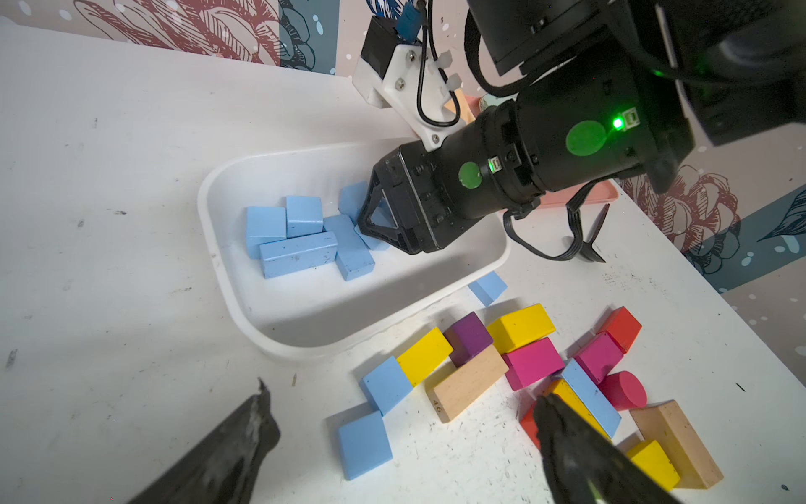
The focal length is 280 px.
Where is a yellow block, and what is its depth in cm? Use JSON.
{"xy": [421, 359], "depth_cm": 23.2}
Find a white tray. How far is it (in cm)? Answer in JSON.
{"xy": [306, 313], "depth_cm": 23.3}
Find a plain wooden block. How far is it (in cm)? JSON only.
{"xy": [468, 382], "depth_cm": 23.3}
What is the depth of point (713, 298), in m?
0.465
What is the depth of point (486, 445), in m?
0.224
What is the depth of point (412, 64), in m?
0.194
